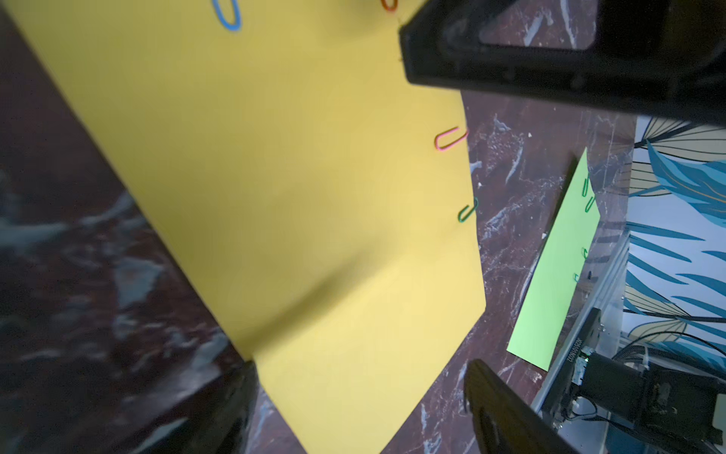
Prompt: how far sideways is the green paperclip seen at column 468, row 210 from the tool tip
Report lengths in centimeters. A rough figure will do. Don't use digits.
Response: Right by seven centimetres.

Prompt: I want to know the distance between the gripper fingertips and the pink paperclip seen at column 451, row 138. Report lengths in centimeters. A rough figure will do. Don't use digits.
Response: Twelve centimetres.

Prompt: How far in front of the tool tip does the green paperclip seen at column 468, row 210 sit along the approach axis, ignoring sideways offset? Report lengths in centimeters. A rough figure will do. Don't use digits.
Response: Nine centimetres.

